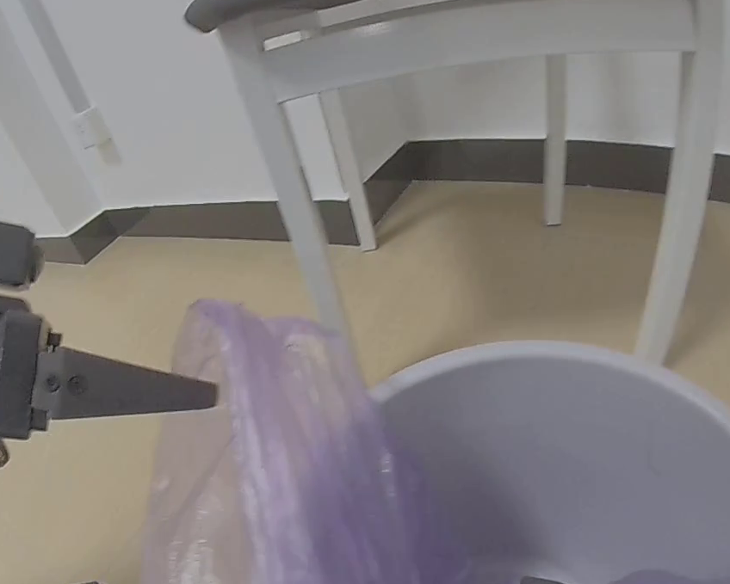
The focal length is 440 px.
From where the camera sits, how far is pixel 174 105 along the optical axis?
81.3 centimetres

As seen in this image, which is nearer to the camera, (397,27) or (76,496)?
(397,27)

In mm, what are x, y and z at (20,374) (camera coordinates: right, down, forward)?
(-127, 27, 133)

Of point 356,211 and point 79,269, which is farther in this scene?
point 79,269

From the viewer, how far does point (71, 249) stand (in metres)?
1.091

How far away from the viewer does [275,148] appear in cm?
33.7

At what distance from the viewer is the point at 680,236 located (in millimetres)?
363

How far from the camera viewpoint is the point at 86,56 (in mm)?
816

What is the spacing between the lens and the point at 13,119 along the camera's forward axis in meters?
0.895

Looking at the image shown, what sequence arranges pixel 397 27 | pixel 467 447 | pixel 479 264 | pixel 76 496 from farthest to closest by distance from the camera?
pixel 479 264 → pixel 76 496 → pixel 397 27 → pixel 467 447

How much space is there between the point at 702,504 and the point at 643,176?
0.788m

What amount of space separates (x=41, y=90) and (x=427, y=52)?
111.6 cm

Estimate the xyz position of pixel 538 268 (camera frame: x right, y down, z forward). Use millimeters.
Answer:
(266, -40, 676)

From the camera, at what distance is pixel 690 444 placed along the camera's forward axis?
180mm

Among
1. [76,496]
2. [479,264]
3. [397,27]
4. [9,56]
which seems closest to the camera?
[397,27]

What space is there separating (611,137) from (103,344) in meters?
1.034

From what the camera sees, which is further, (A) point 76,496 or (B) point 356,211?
(B) point 356,211

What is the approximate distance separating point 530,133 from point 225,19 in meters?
0.729

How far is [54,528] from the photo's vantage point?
435 millimetres

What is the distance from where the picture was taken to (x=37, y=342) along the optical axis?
139 mm

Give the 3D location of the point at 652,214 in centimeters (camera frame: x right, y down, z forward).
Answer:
(51.4, -15.0, 74.2)

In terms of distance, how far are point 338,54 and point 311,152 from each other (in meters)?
0.475

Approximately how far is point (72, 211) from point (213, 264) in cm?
53.4
